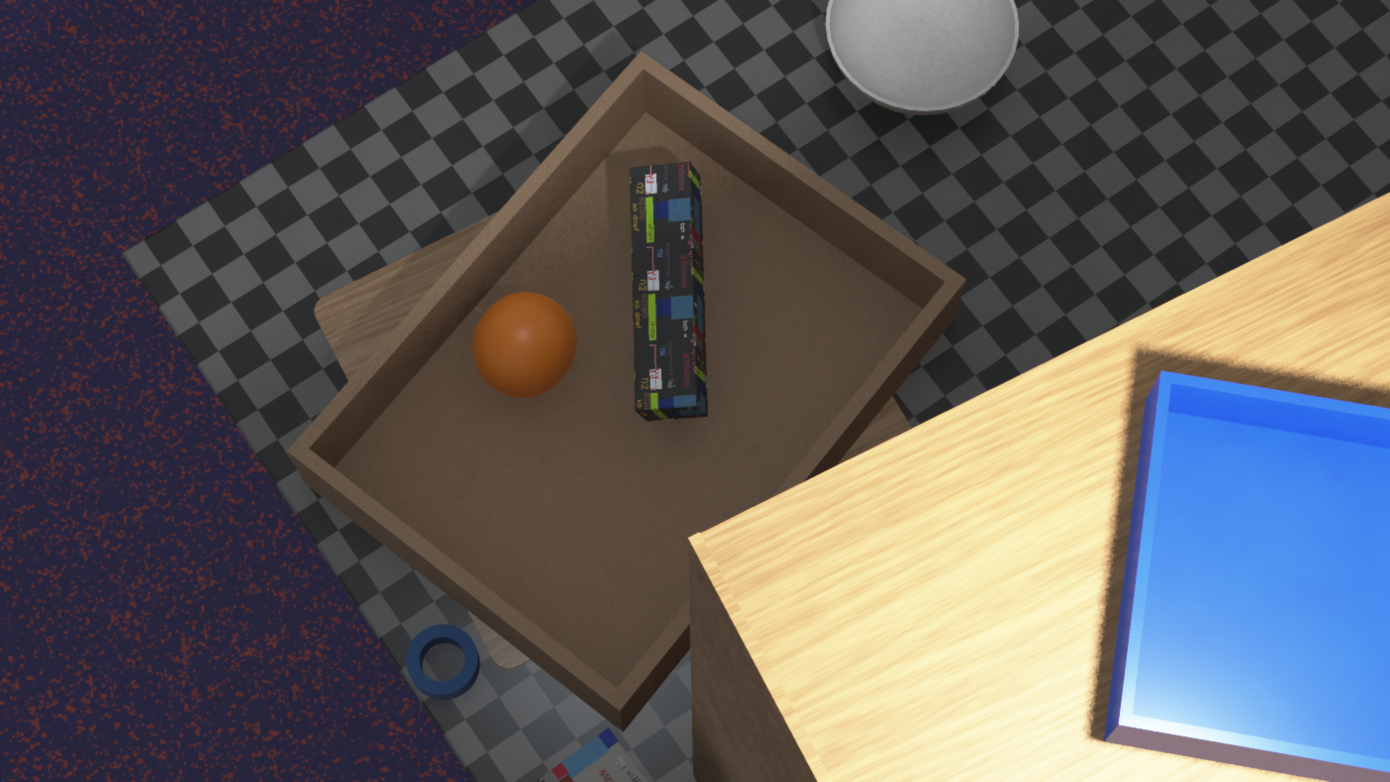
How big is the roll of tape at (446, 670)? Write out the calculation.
Real size ~ 5.3 cm
Edge pixels: (426, 628), (459, 695)
Apparent size = sqrt((459 - 426)**2 + (695 - 628)**2) = 75 px
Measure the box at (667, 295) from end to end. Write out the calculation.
Real size ~ 19.1 cm
Edge pixels: (664, 163), (671, 419)
Apparent size = sqrt((671 - 664)**2 + (419 - 163)**2) = 256 px
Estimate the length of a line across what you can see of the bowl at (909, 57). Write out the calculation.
Real size ~ 13.7 cm
Edge pixels: (833, 57), (1012, 57)
Apparent size = 1012 - 833 = 179 px
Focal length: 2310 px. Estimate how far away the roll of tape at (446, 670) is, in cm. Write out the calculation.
Depth = focal length * real size / apparent size = 2310 * 5.3 / 75 = 163.2 cm
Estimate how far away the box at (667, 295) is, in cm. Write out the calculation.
Depth = focal length * real size / apparent size = 2310 * 19.1 / 256 = 172.3 cm
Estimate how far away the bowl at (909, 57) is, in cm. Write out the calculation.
Depth = focal length * real size / apparent size = 2310 * 13.7 / 179 = 176.8 cm
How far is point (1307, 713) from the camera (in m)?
1.022
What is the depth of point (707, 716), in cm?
134.4
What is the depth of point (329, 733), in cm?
238.7
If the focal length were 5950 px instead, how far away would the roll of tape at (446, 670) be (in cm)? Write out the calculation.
Depth = focal length * real size / apparent size = 5950 * 5.3 / 75 = 420.5 cm
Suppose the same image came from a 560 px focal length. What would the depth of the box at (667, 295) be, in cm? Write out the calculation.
Depth = focal length * real size / apparent size = 560 * 19.1 / 256 = 41.8 cm
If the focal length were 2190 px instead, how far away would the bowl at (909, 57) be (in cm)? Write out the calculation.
Depth = focal length * real size / apparent size = 2190 * 13.7 / 179 = 167.6 cm
